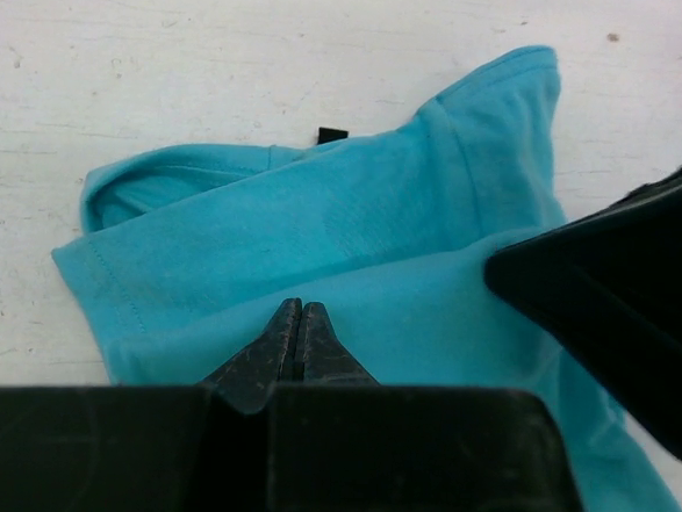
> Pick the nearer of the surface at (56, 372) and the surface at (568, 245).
The surface at (568, 245), it seems.
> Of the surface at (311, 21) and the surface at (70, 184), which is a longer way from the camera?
The surface at (311, 21) is the more distant one.
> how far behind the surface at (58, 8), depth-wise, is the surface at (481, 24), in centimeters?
4.5 cm farther.
